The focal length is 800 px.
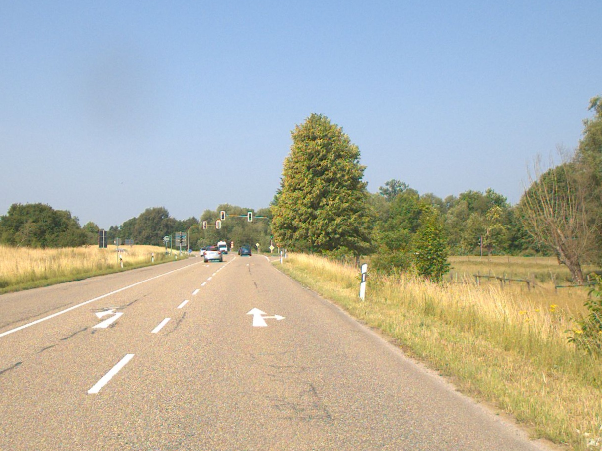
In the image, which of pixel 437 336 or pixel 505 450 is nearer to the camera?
pixel 505 450

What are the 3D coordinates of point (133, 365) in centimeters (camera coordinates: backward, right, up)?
(-1006, -213, -170)

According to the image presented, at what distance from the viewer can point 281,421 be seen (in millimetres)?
6982

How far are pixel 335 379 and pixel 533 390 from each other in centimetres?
217

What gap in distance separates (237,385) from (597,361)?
458 cm

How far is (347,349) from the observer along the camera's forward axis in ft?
39.0

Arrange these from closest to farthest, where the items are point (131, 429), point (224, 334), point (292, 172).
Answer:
point (131, 429)
point (224, 334)
point (292, 172)

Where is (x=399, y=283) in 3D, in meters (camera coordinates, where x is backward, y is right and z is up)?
(-26.22, 3.18, -1.79)

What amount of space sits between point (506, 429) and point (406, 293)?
51.0 ft

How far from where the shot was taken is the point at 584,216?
2884 inches

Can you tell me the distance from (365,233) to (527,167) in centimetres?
1605

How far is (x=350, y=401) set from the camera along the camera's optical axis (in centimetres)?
798

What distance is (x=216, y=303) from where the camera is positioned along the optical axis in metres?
21.5

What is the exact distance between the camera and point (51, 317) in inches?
679

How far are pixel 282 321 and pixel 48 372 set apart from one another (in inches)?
283

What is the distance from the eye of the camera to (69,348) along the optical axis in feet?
39.0

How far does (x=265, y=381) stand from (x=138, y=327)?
21.3 feet

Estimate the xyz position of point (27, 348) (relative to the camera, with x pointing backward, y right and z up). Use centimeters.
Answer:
(-1178, -411, -176)

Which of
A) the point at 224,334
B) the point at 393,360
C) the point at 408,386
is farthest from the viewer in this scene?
the point at 224,334

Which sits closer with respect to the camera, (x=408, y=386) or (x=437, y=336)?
(x=408, y=386)

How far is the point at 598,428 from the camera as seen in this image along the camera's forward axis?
22.0 ft

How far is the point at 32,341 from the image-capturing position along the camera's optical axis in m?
12.6

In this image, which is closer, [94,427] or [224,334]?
[94,427]
